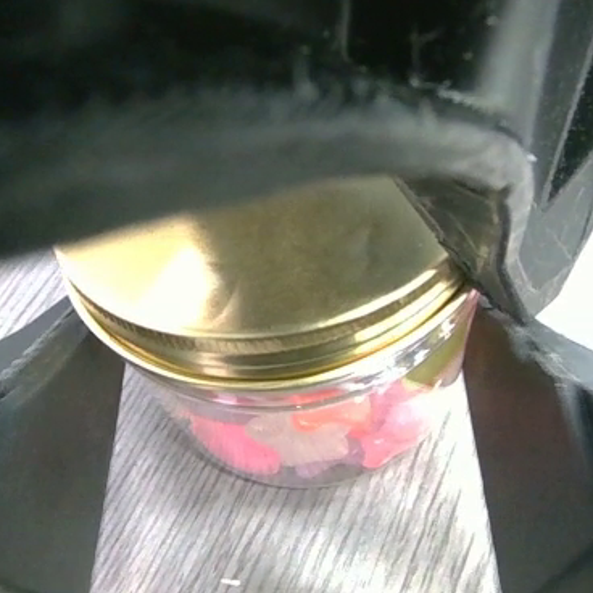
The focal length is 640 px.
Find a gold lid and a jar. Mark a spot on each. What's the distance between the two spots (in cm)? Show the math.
Gold lid: at (286, 286), depth ~ 9.5 cm
Jar: at (294, 323), depth ~ 9.2 cm
Difference across the image ~ 0.5 cm
Depth difference = 9.5 - 9.2 = 0.3 cm
Distance = sqrt(difference across the image**2 + depth difference**2) = sqrt(0.5**2 + 0.3**2) = 0.6 cm
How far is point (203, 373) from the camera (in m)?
0.097
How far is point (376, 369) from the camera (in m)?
0.100
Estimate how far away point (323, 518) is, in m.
0.149
